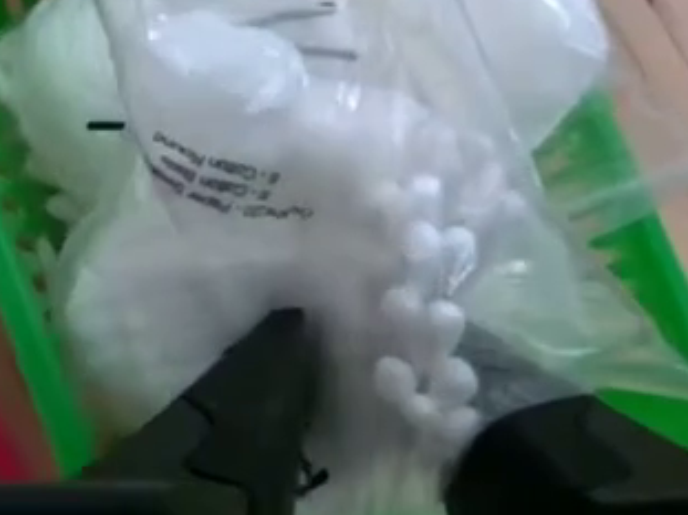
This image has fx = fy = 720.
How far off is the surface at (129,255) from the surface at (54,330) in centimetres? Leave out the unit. 1.7
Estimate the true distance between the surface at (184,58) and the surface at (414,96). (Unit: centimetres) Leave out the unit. 3.1
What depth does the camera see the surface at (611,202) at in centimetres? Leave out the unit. 13.1
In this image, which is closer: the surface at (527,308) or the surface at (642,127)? surface at (527,308)
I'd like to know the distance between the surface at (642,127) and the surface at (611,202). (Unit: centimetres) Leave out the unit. 10.3
